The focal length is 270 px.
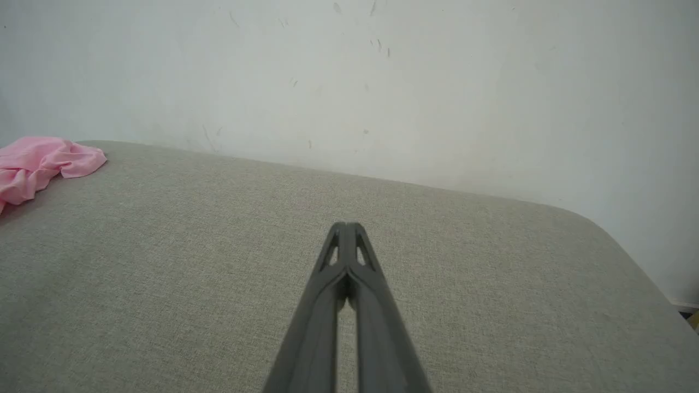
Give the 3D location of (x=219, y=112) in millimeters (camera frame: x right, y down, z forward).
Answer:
(-296, -190, 617)

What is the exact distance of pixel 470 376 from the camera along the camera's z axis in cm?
21.4

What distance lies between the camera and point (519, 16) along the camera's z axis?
0.417 metres

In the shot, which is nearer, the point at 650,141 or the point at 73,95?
the point at 650,141

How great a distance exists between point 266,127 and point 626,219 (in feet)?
2.720

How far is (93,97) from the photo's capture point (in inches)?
26.16

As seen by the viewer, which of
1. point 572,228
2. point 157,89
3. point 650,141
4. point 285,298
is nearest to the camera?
point 285,298

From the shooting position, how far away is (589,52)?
42.3 centimetres

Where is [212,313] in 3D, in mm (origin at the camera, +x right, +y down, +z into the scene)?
(-121, 106, 238)

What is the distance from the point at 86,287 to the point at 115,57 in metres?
0.599

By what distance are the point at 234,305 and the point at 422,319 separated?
174mm

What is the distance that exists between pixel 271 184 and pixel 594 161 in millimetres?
618

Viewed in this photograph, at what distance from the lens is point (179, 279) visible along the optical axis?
260mm

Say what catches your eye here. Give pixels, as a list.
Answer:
- garment (38, 164)

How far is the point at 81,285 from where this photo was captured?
24.8cm

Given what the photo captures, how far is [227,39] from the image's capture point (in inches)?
20.64

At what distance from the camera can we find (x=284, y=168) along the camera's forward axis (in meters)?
0.489

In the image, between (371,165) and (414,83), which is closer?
(414,83)
